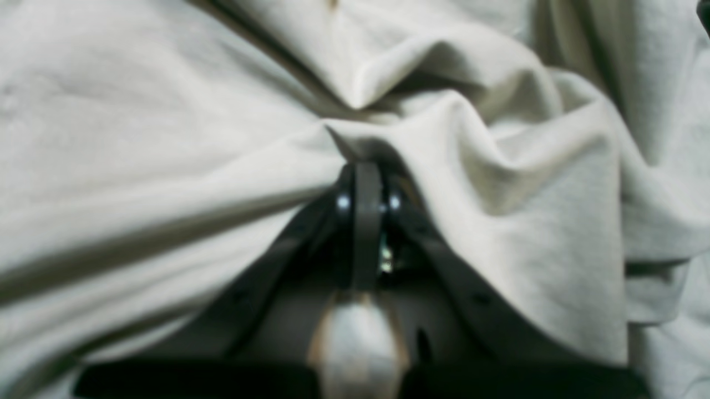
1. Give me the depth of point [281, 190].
Point [281, 190] lies at roughly 10.9 centimeters from the camera.
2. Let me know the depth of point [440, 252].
Seen from the camera, point [440, 252] lies at a depth of 7.6 centimeters.
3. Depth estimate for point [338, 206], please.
Measured from the camera, point [338, 206] is 9.5 centimeters away.
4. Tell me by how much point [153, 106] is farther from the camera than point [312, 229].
Compared with point [312, 229], point [153, 106] is farther from the lens by 2.7 centimeters.
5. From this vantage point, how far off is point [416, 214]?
The distance from the camera to point [416, 214] is 9.3 centimeters.
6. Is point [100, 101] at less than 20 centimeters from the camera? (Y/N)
Y
